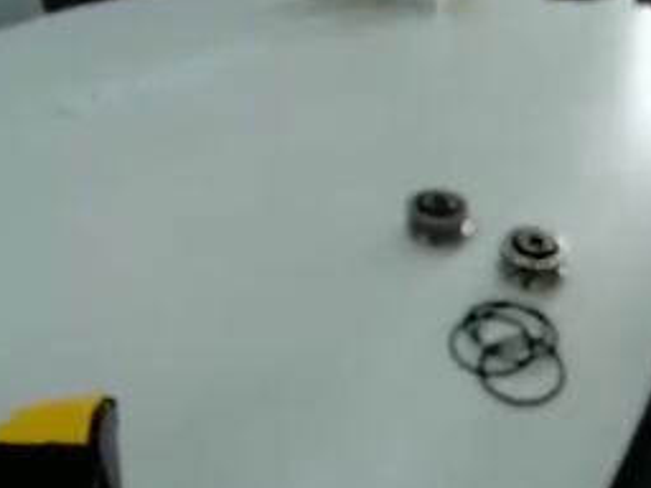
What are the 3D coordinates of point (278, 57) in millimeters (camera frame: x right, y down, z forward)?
(-63, -236, 662)

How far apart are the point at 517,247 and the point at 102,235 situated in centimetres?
26.8

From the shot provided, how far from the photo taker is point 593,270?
30.8 cm

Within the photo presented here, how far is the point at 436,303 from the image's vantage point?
29.5 cm

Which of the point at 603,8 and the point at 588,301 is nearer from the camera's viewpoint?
the point at 588,301

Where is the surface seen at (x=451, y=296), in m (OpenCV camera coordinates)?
(0.070, 0.030, 0.301)

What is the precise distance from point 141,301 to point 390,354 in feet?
0.470

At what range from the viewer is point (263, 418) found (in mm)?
239

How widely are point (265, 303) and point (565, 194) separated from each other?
239mm

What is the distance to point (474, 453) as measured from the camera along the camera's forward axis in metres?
0.217

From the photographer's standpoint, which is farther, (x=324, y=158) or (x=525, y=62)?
(x=525, y=62)

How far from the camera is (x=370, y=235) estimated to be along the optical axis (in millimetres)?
348

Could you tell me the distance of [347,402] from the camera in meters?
0.245

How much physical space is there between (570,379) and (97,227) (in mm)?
311

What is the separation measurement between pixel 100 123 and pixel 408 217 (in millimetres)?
337

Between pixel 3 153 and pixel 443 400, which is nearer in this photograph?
pixel 443 400

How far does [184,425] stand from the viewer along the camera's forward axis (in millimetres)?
234

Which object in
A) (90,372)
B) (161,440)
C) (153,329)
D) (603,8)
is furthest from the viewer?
(603,8)

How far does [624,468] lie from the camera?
208mm

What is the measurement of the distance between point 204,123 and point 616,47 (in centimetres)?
64.8

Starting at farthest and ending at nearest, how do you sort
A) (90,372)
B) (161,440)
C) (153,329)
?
(153,329)
(90,372)
(161,440)

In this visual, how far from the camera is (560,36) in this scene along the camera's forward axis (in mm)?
758

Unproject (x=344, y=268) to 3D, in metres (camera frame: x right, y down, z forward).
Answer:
(0.011, 0.014, 0.322)
